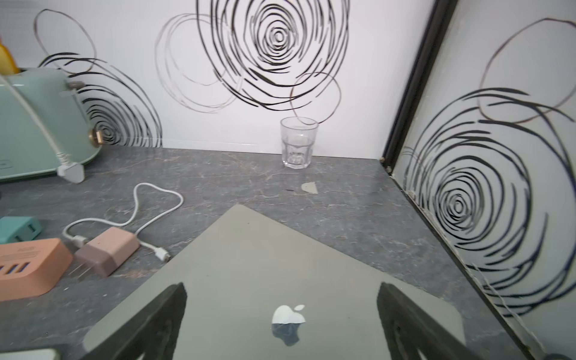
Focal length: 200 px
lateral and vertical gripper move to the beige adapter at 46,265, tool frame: Left 10.2 inches, down 3.5 inches
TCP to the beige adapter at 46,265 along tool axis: 3.6 inches
